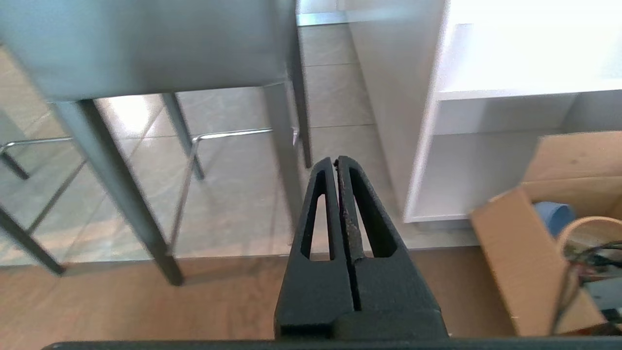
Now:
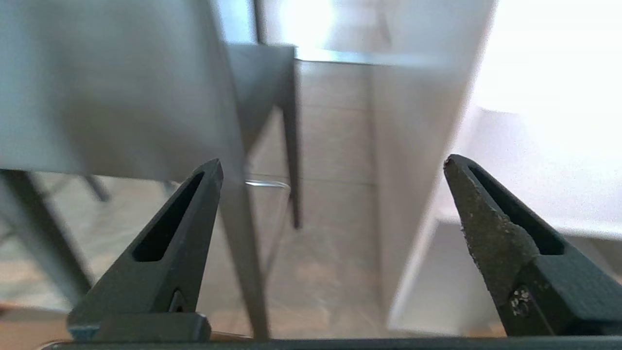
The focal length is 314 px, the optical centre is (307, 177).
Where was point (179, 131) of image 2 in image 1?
[238, 36]
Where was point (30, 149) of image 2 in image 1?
[114, 73]
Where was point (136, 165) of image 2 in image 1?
[202, 75]
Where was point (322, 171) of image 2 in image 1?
[321, 119]
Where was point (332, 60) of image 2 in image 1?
[312, 23]
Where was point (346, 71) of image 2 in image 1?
[326, 32]
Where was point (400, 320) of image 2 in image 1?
[414, 213]
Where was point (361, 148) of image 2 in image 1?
[353, 96]
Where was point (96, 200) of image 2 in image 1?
hidden
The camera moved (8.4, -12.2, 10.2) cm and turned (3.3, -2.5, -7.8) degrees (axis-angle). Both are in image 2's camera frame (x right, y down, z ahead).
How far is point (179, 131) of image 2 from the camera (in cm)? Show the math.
In image 1: (238, 36)
Lens distortion: small
Without the rotation = (238, 36) rotated by (-3.3, 2.5, 7.8) degrees = (272, 51)
Parallax in x = 272 - 179 = 93 px
Pixels from centre = 272 - 307 = -35 px
Depth = (focal length * move right - pixels from centre * move ahead) / parallax = (314 * 8.4 - (-35) * 10.2) / 93 = (2637.6 - (-357)) / 93 = 2994.6 / 93 = 32.2 cm
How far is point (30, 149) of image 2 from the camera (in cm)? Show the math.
In image 1: (114, 73)
Lens distortion: small
Without the rotation = (114, 73) rotated by (-3.3, 2.5, 7.8) degrees = (150, 72)
Parallax in x = 150 - 30 = 120 px
Pixels from centre = 150 - 307 = -157 px
Depth = (focal length * move right - pixels from centre * move ahead) / parallax = (314 * 8.4 - (-157) * 10.2) / 120 = (2637.6 - (-1601.4)) / 120 = 4239 / 120 = 35.3 cm
